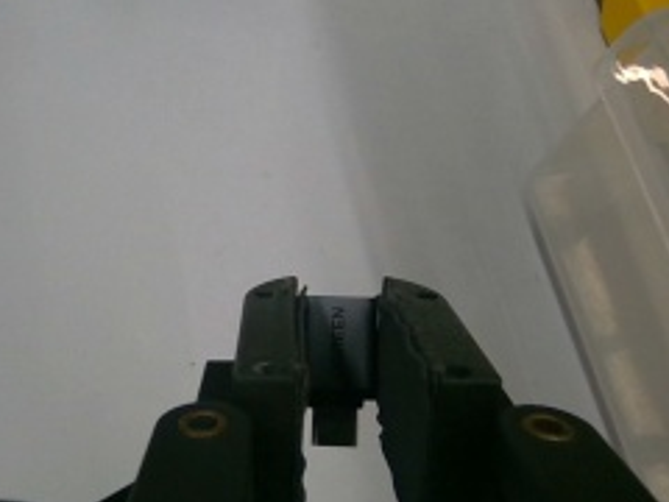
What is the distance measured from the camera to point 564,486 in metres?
0.058

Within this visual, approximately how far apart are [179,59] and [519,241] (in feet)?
0.475

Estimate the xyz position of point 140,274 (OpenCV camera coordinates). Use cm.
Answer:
(-6.8, 0.8, 20.6)

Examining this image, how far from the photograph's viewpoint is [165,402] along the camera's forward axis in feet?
0.637

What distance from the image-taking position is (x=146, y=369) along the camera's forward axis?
0.196 meters

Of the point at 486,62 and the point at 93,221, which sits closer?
the point at 93,221

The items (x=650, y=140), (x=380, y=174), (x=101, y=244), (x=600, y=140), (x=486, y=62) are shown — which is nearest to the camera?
(x=650, y=140)

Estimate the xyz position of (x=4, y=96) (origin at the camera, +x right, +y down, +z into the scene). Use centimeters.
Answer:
(-12.4, -5.8, 21.8)

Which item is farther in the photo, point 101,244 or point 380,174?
point 380,174

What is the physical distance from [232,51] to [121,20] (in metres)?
0.046

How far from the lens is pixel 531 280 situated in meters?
0.224

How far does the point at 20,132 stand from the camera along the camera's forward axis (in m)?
0.215

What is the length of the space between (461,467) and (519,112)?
198mm

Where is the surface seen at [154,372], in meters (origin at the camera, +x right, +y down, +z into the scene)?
(-0.060, 0.041, 0.197)

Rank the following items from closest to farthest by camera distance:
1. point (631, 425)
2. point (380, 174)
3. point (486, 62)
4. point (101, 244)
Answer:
point (631, 425), point (101, 244), point (380, 174), point (486, 62)

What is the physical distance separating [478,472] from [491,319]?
15.2 centimetres

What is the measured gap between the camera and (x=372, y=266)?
0.714 ft

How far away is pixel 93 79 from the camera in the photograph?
0.738ft

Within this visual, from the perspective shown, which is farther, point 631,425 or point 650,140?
point 631,425

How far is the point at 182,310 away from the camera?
0.669 feet

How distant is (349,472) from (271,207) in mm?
95

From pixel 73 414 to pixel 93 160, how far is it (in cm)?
9.1

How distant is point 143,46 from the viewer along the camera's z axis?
232 mm
